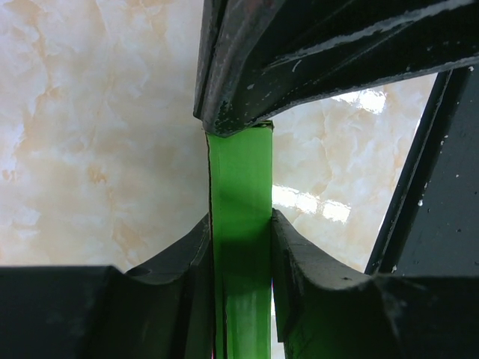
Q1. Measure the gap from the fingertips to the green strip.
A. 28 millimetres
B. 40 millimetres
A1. B.

